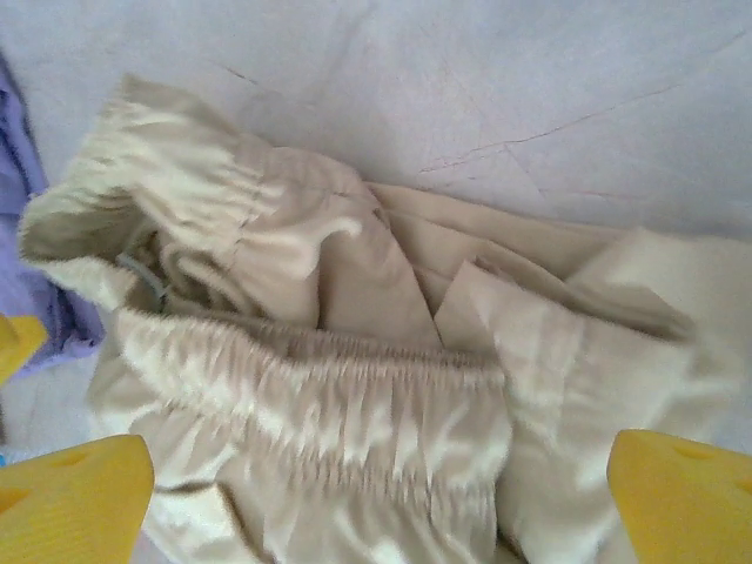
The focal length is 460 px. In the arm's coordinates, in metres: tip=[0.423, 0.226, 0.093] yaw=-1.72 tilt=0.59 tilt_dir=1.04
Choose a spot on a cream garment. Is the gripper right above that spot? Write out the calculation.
Cream garment: pixel (294, 252)
Where the gripper would land: (476, 359)
Error right in the picture ≈ -0.053 m
Error up in the picture ≈ 0.031 m
Picture right, in the arm's axes = (cos(yaw), sin(yaw)) = (cos(-1.72), sin(-1.72)) = (-0.149, -0.989)
Picture up, in the arm's axes = (-sin(yaw), cos(yaw)) = (0.989, -0.149)
Move = error right × picture right + error up × picture up = -0.053 × (-0.149, -0.989) + 0.031 × (0.989, -0.149) = (0.039, 0.048) m
Target = tip + move = (0.423, 0.226) + (0.039, 0.048) = (0.462, 0.274) m
Distance to move = √(0.039² + 0.048²) = 0.062 m
Lined up (within 0.02 m)? 0.062 ≥ 0.02, so no
